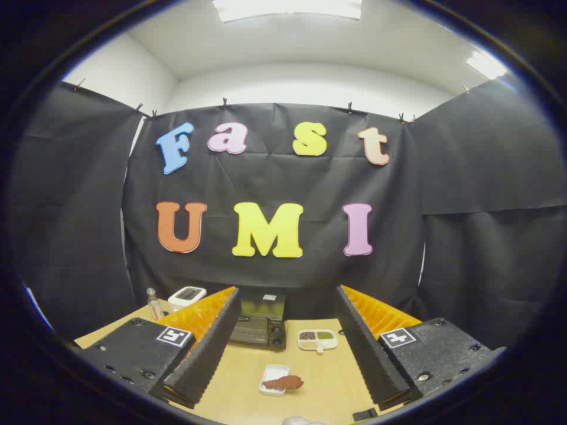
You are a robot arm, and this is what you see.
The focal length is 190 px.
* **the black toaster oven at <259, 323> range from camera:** 49 centimetres
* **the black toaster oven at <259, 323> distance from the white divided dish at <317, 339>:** 29 centimetres
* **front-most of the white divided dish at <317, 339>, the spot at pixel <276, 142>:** The white divided dish at <317, 339>
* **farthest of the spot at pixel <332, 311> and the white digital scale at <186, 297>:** The spot at pixel <332, 311>
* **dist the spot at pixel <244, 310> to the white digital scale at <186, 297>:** 30 centimetres
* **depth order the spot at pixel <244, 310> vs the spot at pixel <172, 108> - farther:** The spot at pixel <172, 108>
